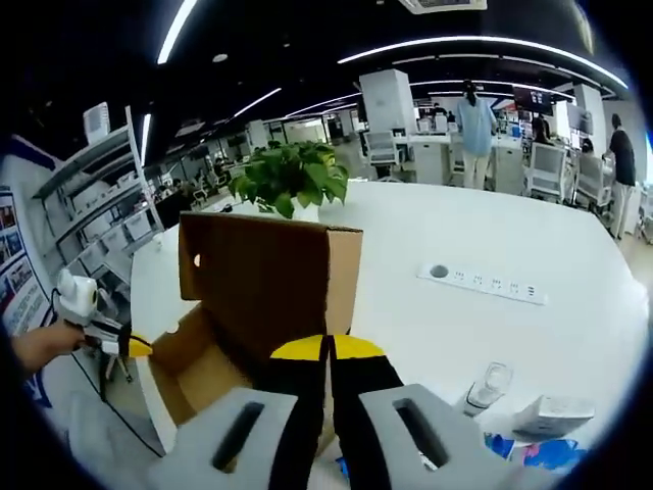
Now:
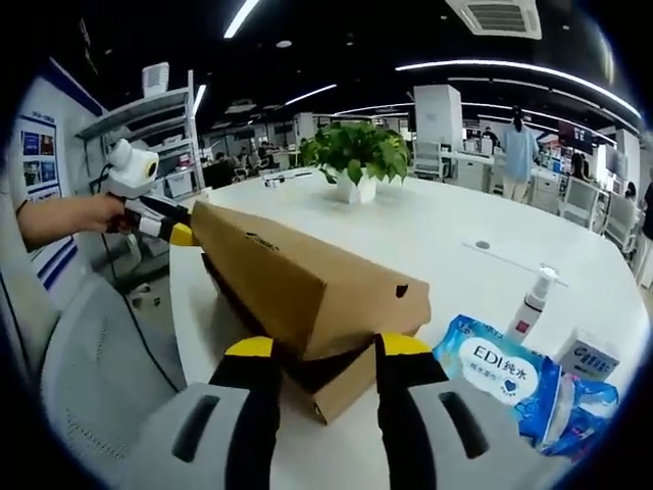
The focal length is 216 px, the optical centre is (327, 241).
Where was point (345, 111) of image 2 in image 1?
[294, 112]
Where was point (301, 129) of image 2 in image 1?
[253, 138]
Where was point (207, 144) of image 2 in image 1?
[164, 170]
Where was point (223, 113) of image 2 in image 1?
[174, 137]
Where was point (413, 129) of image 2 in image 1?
[364, 118]
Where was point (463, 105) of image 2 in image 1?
[412, 86]
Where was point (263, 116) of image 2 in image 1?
[214, 132]
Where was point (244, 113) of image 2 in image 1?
[194, 133]
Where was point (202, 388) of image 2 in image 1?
on the gripper
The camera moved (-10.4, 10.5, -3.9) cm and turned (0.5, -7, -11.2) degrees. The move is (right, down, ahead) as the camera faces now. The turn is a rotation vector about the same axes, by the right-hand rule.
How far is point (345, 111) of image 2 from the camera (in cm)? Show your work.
Same point in image 1: (294, 112)
Lens distortion: too large to triangulate
Estimated depth: about 557.7 cm
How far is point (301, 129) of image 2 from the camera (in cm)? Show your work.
Same point in image 1: (253, 138)
Lens distortion: too large to triangulate
Estimated depth: about 579.8 cm
